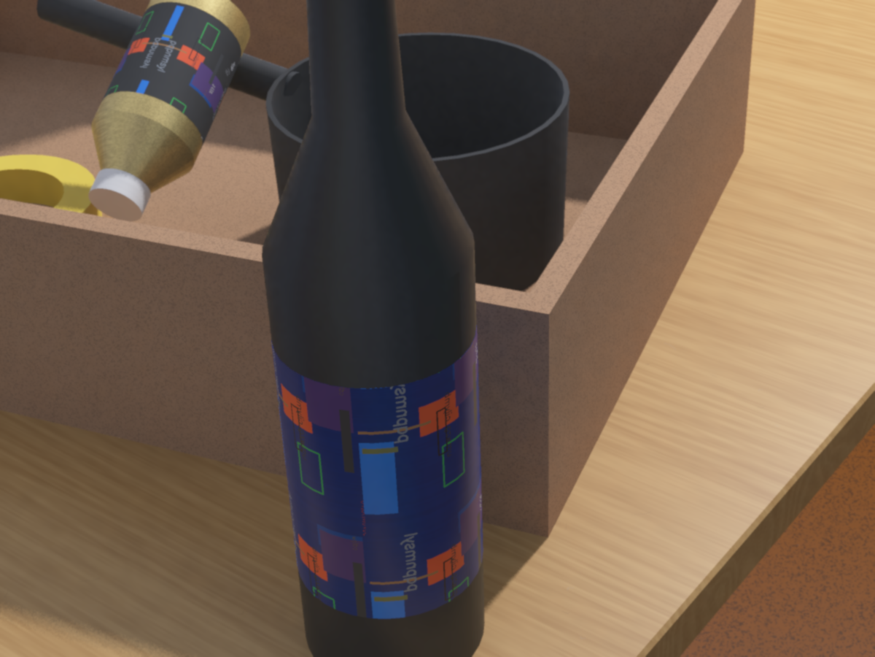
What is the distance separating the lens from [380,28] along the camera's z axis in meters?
0.497

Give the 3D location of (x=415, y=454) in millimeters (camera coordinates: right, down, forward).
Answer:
(-8, 46, 561)

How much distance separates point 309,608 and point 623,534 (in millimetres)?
155

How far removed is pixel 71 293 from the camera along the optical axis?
28.77 inches

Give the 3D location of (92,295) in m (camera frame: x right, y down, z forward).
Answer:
(-0.162, -0.016, 0.726)

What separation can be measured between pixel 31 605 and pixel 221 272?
167 millimetres

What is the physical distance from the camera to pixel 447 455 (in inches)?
22.47

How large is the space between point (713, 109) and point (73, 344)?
1.258ft

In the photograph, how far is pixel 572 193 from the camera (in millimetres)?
960

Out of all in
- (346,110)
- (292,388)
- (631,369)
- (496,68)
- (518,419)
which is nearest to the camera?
(346,110)

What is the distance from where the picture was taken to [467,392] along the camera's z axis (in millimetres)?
568

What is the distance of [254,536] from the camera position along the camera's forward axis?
2.318ft

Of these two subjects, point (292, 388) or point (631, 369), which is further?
point (631, 369)

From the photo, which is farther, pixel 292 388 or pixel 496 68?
pixel 496 68

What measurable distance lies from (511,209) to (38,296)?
25.3cm

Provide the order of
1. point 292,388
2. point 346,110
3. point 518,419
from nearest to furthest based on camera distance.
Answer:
point 346,110 < point 292,388 < point 518,419

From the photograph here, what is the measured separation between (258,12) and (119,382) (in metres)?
0.407

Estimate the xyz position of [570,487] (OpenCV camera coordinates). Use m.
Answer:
(0.062, 0.074, 0.721)

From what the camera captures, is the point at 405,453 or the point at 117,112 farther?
the point at 117,112

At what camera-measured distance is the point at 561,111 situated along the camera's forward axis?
0.840 m

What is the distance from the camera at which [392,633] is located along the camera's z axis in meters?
0.607

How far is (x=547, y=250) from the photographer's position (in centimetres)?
87.5

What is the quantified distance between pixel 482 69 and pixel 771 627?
113.3cm
